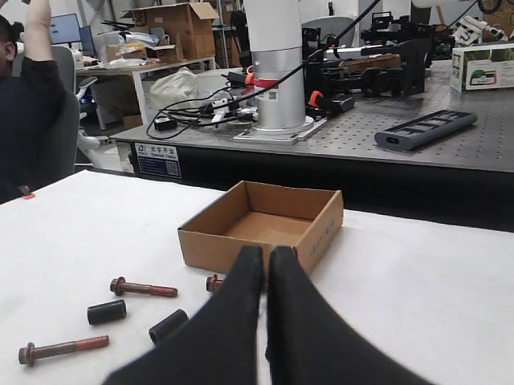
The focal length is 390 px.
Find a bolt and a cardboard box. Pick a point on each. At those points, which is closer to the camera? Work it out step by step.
Bolt: pixel (30, 353), depth ≈ 35.0 cm
Cardboard box: pixel (267, 216), depth ≈ 57.2 cm
Comparison: 35.0 < 57.2
Closer: bolt
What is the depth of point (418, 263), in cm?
43.2
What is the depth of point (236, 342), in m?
0.07
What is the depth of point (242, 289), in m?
0.09
